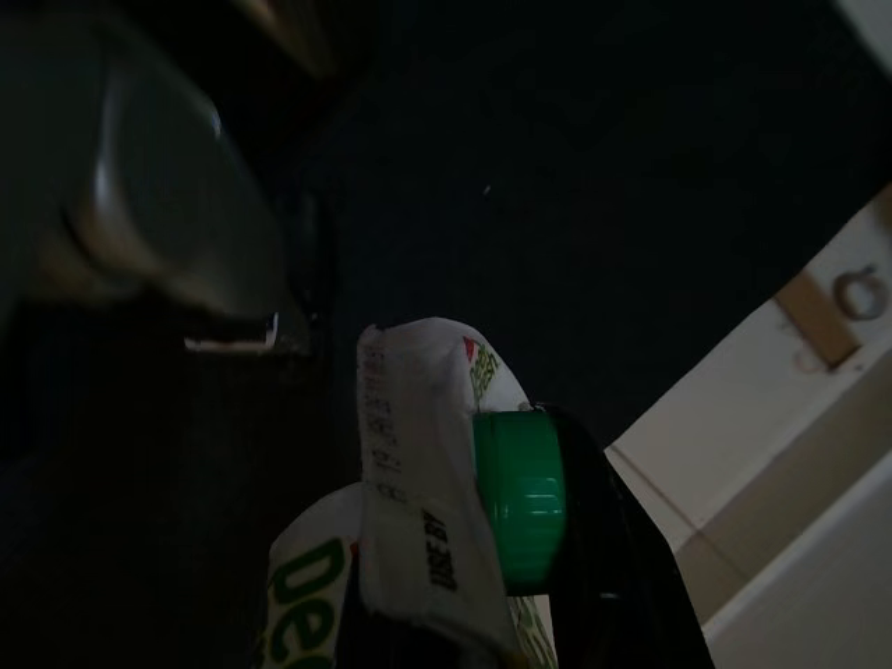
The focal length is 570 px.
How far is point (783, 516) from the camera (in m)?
0.59
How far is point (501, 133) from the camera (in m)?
0.56
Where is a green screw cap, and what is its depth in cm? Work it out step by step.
Location: (516, 442)
Endpoints: (513, 413), (533, 593)
Size in the image = √((533 - 513)² + (593 - 413)²) = 181 px
Actual size ≈ 2.3 cm
Distance from the camera = focal length · actual size / size in the image = 570 · 2.3 / 181 = 7.2 cm
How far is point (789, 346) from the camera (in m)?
0.64
